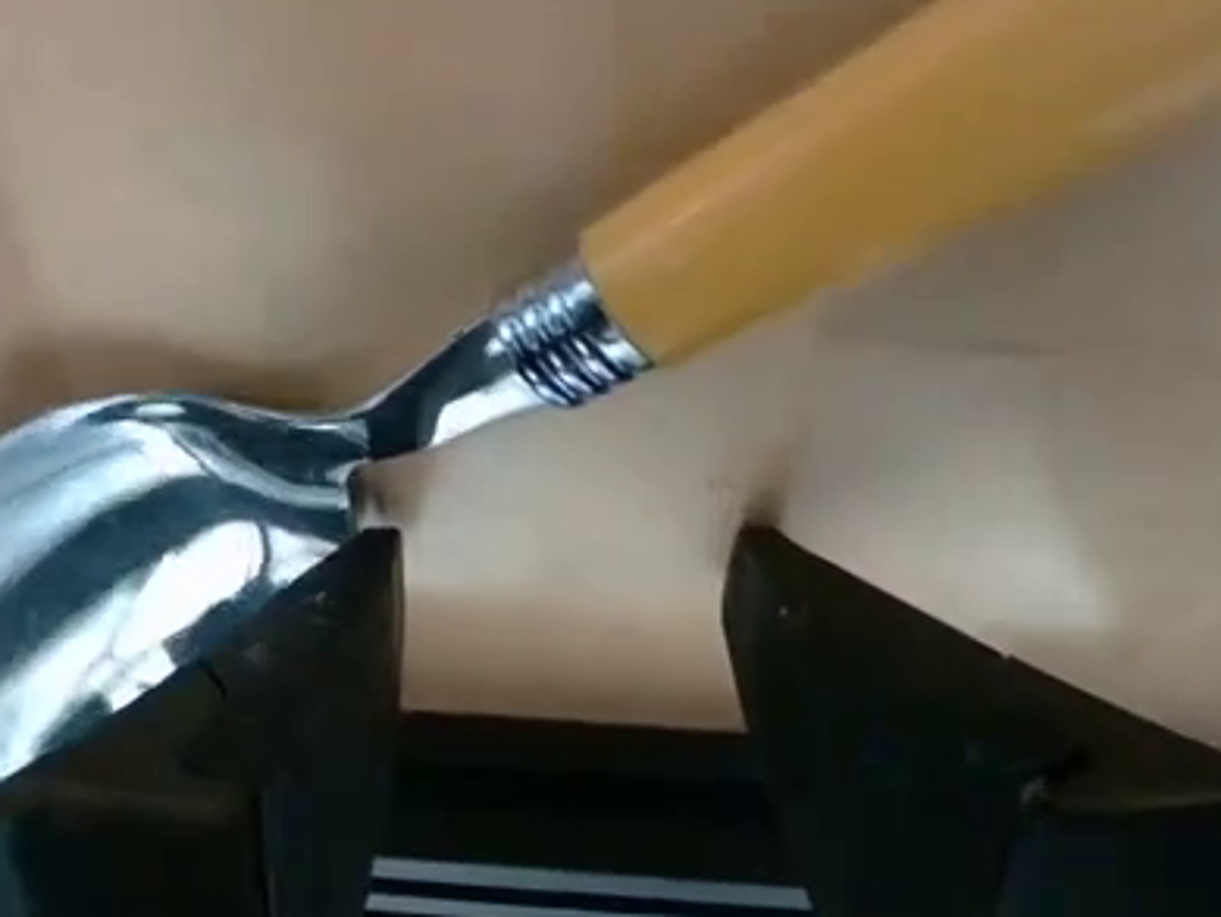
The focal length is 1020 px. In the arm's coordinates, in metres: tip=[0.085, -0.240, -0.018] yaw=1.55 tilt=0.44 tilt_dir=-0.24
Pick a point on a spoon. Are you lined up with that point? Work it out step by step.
Spoon: pixel (402, 405)
Going straight down, the gripper lands at: (569, 512)
Error right in the image ≈ -0.017 m
Error up in the image ≈ 0.018 m
Image right, in the arm's axes = (cos(yaw), sin(yaw)) = (cos(1.55), sin(1.55)) = (0.021, 1.000)
Image up, in the arm's axes = (-sin(yaw), cos(yaw)) = (-1.000, 0.021)
Move = error right * image right + error up * image up = -0.017 * (0.021, 1.000) + 0.018 * (-1.000, 0.021) = (-0.018, -0.017) m
Goal = tip + move = (0.085, -0.240) + (-0.018, -0.017) = (0.067, -0.257) m
Distance to move = sqrt((-0.018)^2 + (-0.017)^2) = 0.025 m
Lined up (within 0.02 m)? 0.025 >= 0.02, so no
